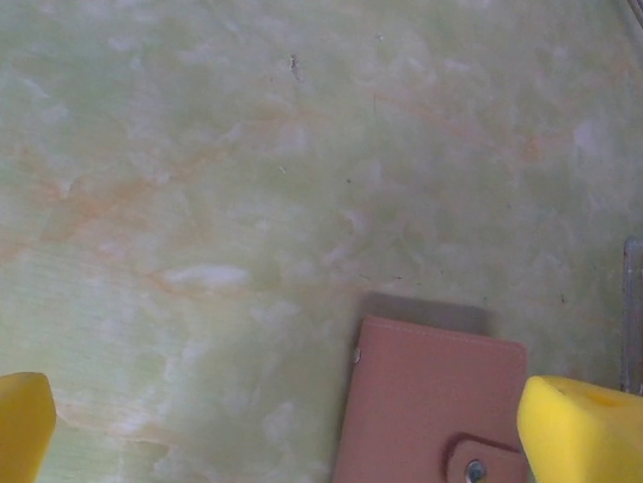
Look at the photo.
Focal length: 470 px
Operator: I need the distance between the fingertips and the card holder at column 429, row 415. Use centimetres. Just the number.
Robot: 11.6
